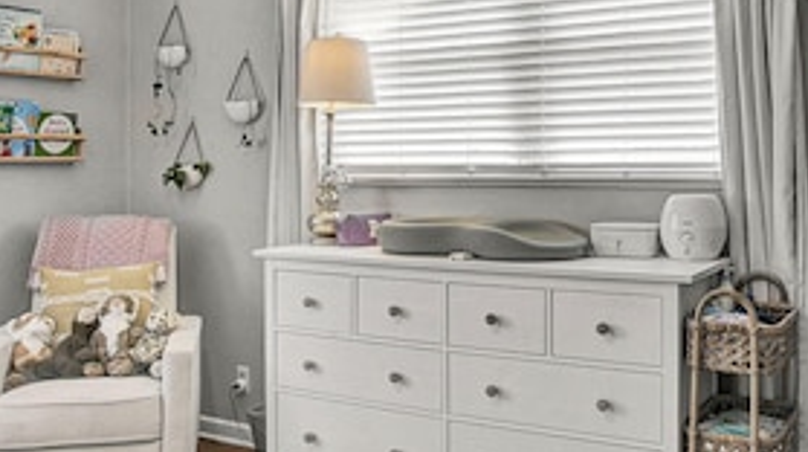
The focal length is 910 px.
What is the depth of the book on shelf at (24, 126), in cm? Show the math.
Edge pixels: (23, 99), (23, 160)
Real size ≈ 26.0 cm
Apparent size = 160 − 99 = 61 px
Depth = focal length × real size / apparent size = 910 × 26.0 / 61 = 387.9 cm
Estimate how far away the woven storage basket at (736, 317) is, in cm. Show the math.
Edge pixels: (688, 324), (798, 324)
Real size ≈ 31.4 cm
Apparent size = 798 − 688 = 110 px
Depth = focal length × real size / apparent size = 910 × 31.4 / 110 = 259.8 cm
